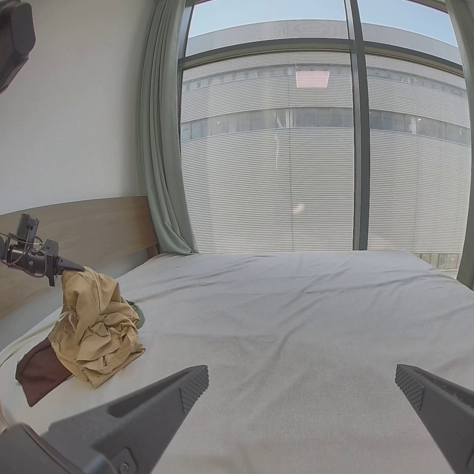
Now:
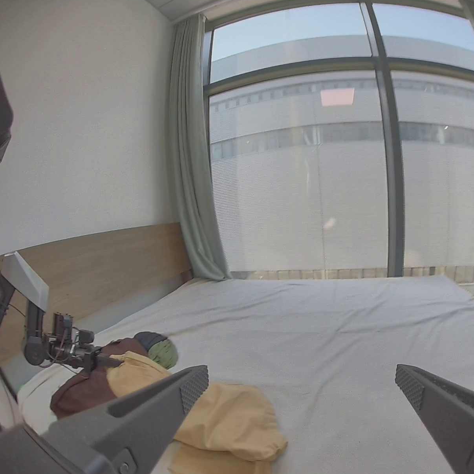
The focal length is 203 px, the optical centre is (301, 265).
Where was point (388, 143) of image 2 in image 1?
[358, 129]
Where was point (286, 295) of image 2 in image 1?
[252, 266]
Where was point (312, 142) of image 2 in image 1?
[284, 126]
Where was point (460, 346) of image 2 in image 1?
[419, 306]
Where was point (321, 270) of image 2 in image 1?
[288, 251]
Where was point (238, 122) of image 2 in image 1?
[212, 99]
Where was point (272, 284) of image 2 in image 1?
[239, 258]
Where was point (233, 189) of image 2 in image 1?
[203, 165]
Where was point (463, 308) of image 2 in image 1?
[422, 278]
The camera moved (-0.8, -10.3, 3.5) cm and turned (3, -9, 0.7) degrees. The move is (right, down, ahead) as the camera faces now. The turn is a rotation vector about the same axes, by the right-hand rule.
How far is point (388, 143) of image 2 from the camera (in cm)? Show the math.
Match in image 1: (358, 129)
Lens distortion: too large to triangulate
Depth: about 120.0 cm
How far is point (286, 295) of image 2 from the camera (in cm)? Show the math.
Match in image 1: (252, 266)
Lens distortion: small
Without the rotation = (252, 266) rotated by (-3, 9, -0.7) degrees = (285, 277)
Shift in y = 277 - 295 = -18 px
Pixels from centre = 277 - 265 = 12 px
Depth = (focal length * move down - pixels from centre * move ahead) / shift = (203 * (-10.3) - 12 * 3.5) / (-18) = (-2090.9 - 42) / (-18) = -2132.9 / (-18) = 118.5 cm
